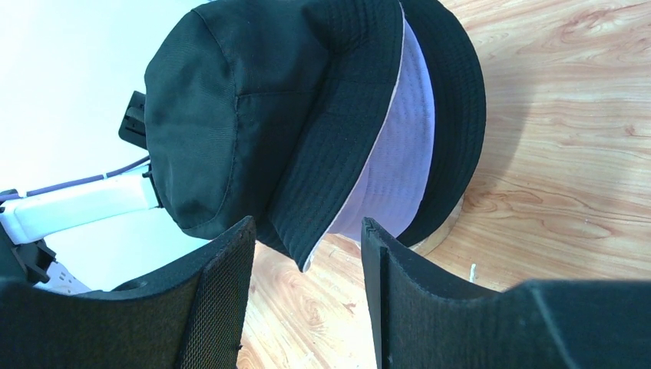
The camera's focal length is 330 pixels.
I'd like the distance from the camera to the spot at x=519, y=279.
It's roughly 10.5 inches from the lens.
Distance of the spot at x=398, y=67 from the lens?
The camera is 8.2 inches from the spot at x=398, y=67.
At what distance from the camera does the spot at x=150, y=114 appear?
Looks like 8.9 inches.
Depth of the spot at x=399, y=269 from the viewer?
Its depth is about 3.4 inches.
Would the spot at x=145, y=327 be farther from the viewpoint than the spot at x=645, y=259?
nope
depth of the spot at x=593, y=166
Estimated at 10.1 inches.
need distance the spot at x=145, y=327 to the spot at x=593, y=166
Best guess: 12.5 inches.
